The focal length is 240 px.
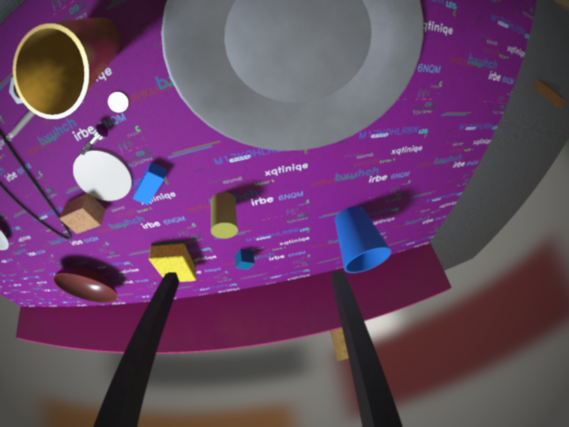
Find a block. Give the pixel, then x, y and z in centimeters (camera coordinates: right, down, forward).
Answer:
(149, 183), at (-16.7, -3.7, 26.9)

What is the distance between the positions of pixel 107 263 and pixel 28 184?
24.9 centimetres

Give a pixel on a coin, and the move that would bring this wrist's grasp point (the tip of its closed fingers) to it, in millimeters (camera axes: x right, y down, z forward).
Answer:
[118, 101], offset (-160, -141, 103)

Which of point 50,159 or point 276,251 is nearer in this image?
point 50,159

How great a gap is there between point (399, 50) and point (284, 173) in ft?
0.698

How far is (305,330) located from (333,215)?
0.306 metres

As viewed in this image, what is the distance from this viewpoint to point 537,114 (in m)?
1.301

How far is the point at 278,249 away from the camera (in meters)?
0.486

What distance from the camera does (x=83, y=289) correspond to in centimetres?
46.1

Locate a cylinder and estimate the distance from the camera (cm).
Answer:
(224, 215), 30.8 cm

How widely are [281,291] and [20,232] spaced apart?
2.107 feet

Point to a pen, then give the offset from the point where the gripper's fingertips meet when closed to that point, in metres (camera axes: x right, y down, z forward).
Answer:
(25, 120), offset (-0.289, -0.133, 0.062)

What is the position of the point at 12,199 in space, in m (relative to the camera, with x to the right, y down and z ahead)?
(-0.464, -0.024, 0.227)

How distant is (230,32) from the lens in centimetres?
17.1

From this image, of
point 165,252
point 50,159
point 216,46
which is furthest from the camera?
point 165,252

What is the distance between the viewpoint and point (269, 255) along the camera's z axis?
0.497 meters

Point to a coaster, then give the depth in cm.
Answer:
(102,175), 25.5 cm

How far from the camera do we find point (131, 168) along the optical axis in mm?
265

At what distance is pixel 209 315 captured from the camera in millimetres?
585

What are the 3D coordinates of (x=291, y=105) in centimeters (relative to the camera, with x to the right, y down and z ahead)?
(0.7, -11.5, 24.3)

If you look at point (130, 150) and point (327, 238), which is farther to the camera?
point (327, 238)

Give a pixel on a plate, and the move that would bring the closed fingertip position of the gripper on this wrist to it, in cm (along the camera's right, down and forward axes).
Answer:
[291, 65], offset (1.9, -16.9, 11.7)

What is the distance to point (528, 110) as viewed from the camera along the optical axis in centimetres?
126.5
